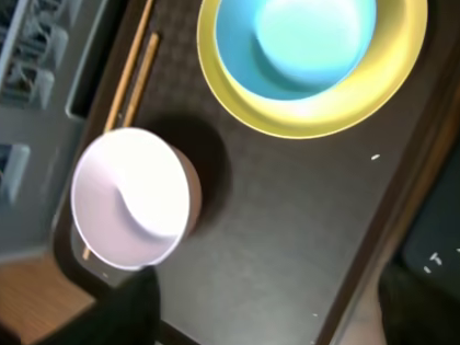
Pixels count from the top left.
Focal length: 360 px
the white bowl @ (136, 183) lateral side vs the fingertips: left
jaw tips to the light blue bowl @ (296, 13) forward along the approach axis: 255 millimetres
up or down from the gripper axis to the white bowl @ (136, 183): down
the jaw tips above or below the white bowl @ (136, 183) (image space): below
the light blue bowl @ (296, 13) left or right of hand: right
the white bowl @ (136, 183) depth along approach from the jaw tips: 232 millimetres
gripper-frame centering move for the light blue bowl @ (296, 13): 27 millimetres right, 63 millimetres up
